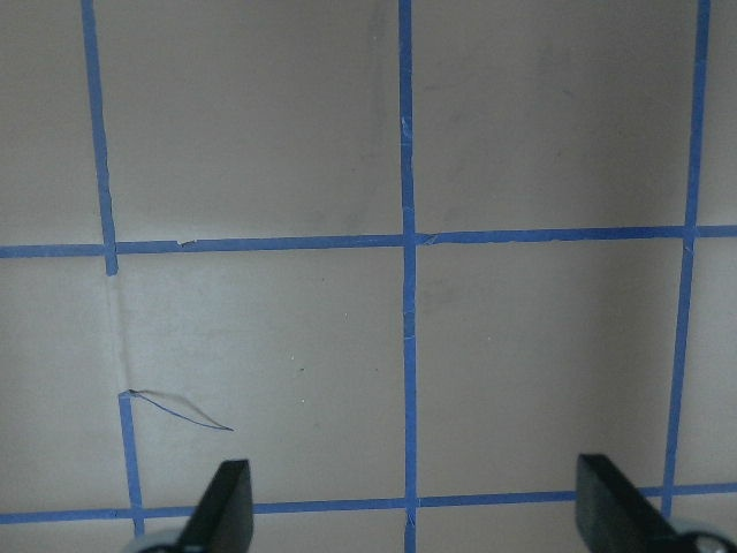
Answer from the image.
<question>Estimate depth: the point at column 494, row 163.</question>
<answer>17.0 in.</answer>
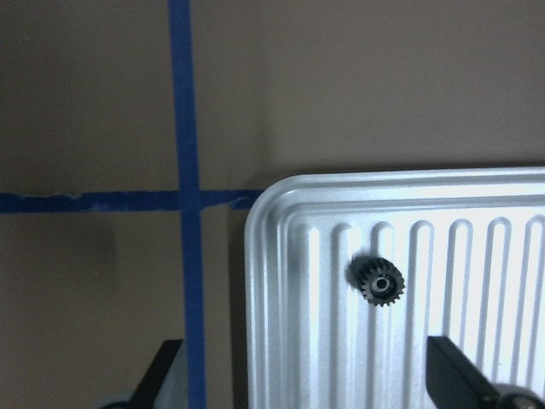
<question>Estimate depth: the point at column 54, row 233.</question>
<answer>7.6 in.</answer>
